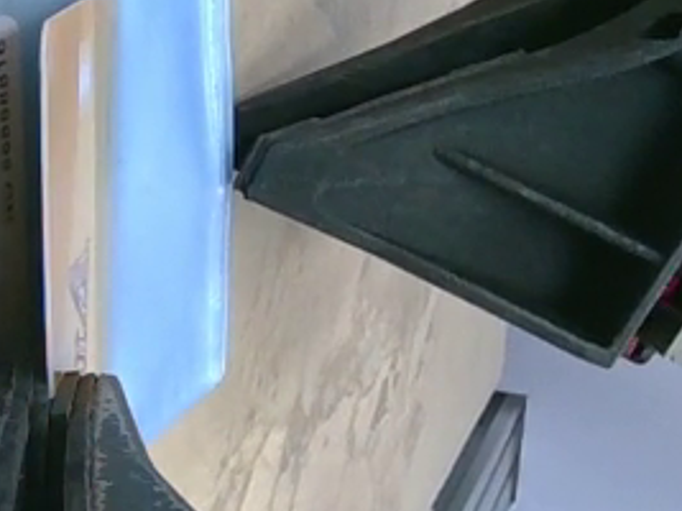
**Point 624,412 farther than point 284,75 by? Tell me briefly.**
46.0 cm behind.

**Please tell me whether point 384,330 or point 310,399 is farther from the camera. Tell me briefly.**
The farther one is point 384,330.

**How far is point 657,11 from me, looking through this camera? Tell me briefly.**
Point 657,11 sits about 21.8 cm away.

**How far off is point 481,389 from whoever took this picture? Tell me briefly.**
Depth: 62.6 cm.

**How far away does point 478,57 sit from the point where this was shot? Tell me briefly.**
24.1 cm, roughly.

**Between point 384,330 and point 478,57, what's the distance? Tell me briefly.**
Approximately 17.5 cm.

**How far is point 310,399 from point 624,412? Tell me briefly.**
Approximately 44.1 cm.

